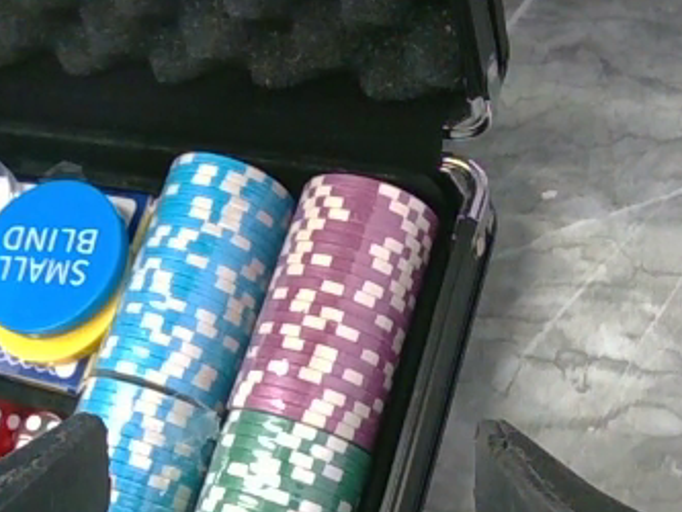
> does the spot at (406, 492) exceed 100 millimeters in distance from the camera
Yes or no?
Yes.
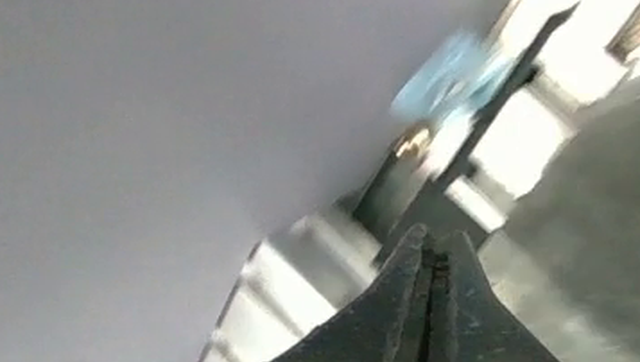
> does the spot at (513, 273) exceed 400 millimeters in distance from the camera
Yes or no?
No.
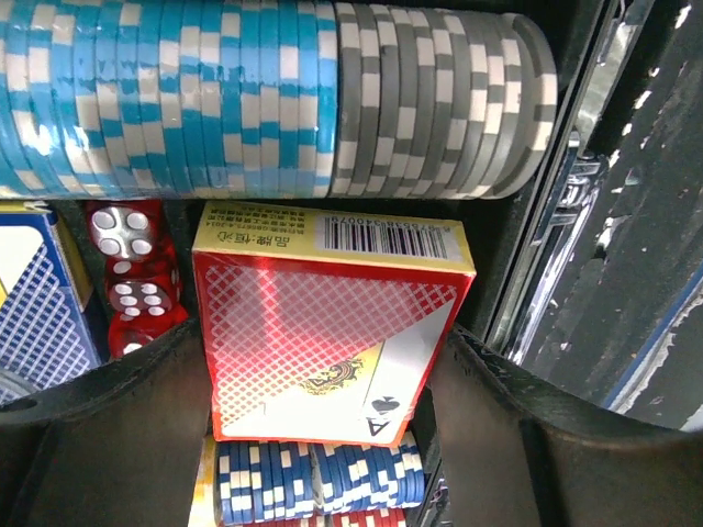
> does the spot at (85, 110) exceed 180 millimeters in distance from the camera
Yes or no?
No.
